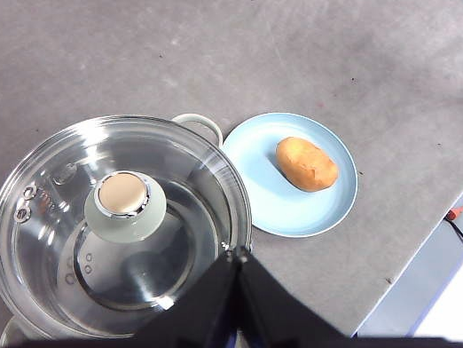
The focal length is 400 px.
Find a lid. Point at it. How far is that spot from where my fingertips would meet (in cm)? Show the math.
Where the fingertips would meet: at (236, 259), depth ≈ 13.3 cm
Lid: at (119, 222), depth ≈ 34.4 cm
Forward = object depth − fingertip depth = 34.4 − 13.3 = 21.1 cm
Right of the fingertips ≈ -10.0 cm
Down from the fingertips ≈ 1.1 cm
Total distance = √(forward² + right² + down²) = √(21.1² + (-10.0)² + 1.1²) = 23.4 cm
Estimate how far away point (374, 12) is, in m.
0.786
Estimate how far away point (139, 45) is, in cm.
68.0
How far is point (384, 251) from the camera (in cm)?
55.5
